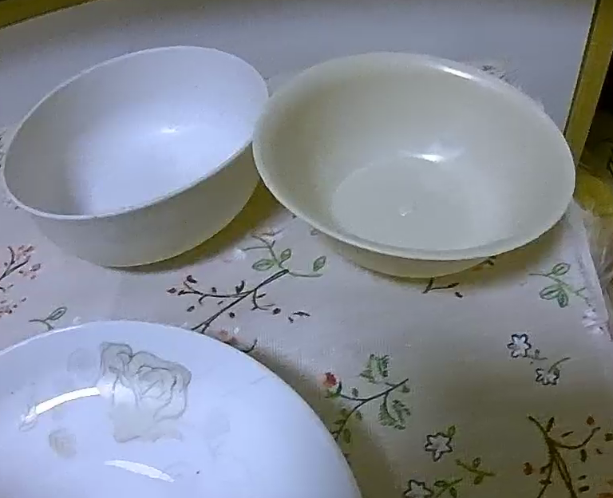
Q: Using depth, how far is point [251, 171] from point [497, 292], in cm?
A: 10.4 cm
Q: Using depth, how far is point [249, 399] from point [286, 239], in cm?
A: 9.9 cm
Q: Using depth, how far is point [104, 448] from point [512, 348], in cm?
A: 14.3 cm
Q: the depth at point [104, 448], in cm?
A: 16.9 cm
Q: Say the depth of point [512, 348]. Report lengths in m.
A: 0.201 m
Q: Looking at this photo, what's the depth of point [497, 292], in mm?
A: 219 mm
